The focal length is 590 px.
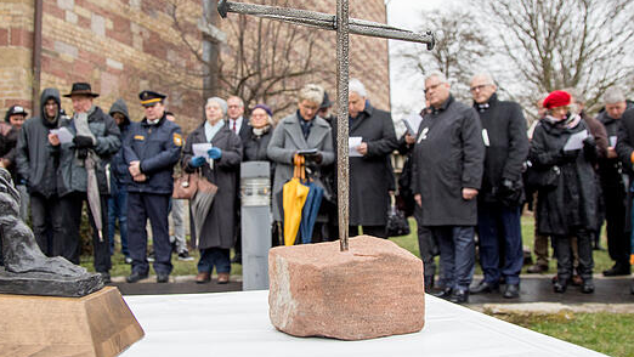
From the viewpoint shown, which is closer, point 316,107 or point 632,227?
point 316,107

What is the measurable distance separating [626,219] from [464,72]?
14.8 m

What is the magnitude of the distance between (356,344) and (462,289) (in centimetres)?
365

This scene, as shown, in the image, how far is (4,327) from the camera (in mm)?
1494

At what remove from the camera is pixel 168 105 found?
12.2 metres

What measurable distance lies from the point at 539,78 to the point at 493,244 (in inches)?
598

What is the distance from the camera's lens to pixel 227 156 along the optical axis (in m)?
6.06

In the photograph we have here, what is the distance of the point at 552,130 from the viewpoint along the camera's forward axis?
19.7 ft

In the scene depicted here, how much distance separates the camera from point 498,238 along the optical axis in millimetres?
5871

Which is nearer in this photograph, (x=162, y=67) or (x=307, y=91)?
(x=307, y=91)

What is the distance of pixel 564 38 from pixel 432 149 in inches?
649

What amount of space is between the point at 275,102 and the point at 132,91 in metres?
3.92

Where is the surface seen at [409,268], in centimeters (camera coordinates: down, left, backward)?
(28, -28, -185)

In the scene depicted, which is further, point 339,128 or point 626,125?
point 626,125

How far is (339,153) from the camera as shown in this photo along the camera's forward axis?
6.70 feet

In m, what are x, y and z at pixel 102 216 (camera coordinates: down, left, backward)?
(0.43, 2.38, -6.54)

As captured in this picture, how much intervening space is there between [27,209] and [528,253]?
263 inches

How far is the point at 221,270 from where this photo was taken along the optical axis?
20.5 feet

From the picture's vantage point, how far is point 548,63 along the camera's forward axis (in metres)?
19.3

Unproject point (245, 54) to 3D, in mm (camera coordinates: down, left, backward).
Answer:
(-2819, 1613, -13328)

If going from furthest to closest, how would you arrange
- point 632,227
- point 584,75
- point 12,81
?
point 584,75, point 12,81, point 632,227

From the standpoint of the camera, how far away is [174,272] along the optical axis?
7114 millimetres

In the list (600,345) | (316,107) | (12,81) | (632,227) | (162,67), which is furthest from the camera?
(162,67)
